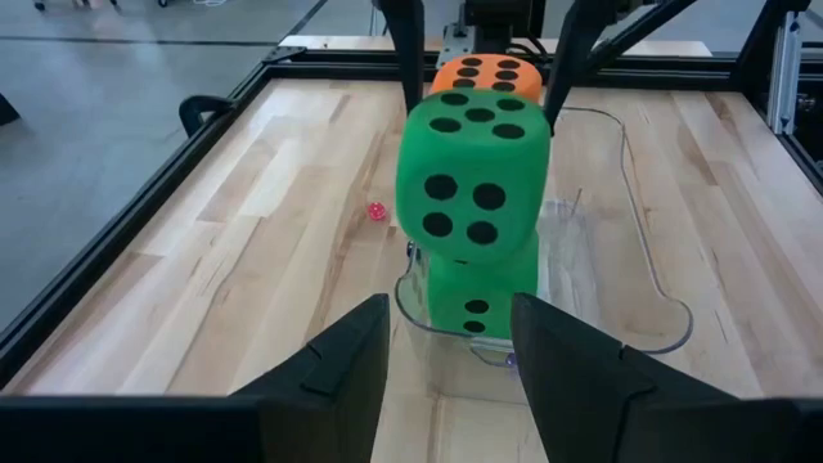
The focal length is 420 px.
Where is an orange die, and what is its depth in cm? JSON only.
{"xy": [502, 72], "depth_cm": 31.8}
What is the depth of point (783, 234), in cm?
40.3
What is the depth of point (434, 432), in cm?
29.3
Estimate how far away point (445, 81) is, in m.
0.310
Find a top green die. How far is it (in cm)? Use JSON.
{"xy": [472, 166], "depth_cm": 20.8}
